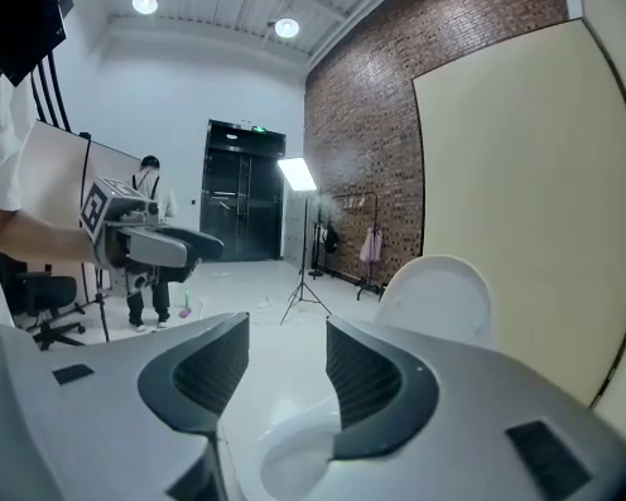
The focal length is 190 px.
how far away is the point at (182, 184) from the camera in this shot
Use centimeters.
312.9 centimeters.
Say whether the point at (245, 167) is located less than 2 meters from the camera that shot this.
No.
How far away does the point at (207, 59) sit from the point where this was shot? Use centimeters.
263.2 centimeters.
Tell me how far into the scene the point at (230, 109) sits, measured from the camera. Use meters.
3.265 meters.
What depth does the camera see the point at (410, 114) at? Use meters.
2.046 meters.
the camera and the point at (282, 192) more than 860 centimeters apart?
No.
